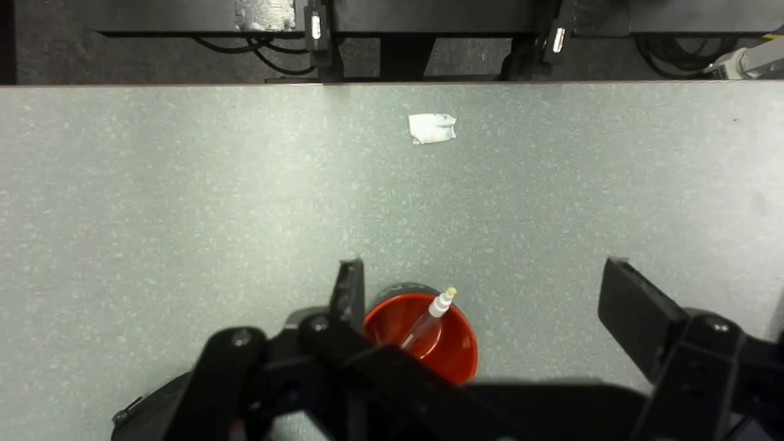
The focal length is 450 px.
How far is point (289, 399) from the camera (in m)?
0.115
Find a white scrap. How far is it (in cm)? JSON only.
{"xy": [431, 126], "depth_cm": 39.2}
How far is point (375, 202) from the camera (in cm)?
39.6
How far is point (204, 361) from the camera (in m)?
0.101
